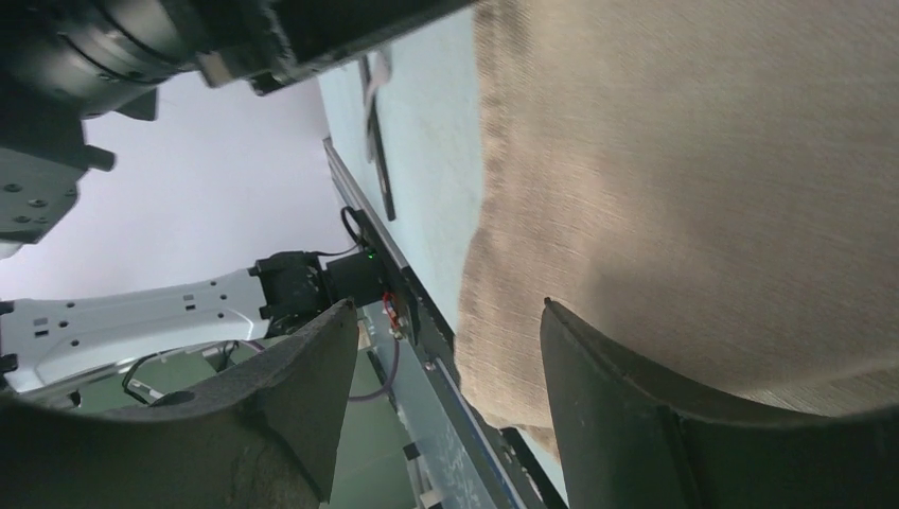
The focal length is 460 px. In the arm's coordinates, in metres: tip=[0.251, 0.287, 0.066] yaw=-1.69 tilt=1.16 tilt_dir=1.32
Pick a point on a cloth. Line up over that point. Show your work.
Cloth: pixel (691, 117)
Where the gripper would land: (553, 270)
Offset right in the picture ≈ 0.019 m
Offset up in the picture ≈ 0.065 m
Picture right, in the arm's axes = (cos(yaw), sin(yaw)) = (cos(-1.69), sin(-1.69)) = (-0.119, -0.993)
Picture up, in the arm's axes = (-sin(yaw), cos(yaw)) = (0.993, -0.119)
Move = offset right * picture right + offset up * picture up = 0.019 * (-0.119, -0.993) + 0.065 * (0.993, -0.119) = (0.062, -0.027) m
Target = tip + move = (0.251, 0.287) + (0.062, -0.027) = (0.313, 0.260) m
Distance to move = sqrt(0.062^2 + (-0.027)^2) = 0.068 m
Lined up before the move (within 0.02 m)? 0.068 >= 0.02, so no
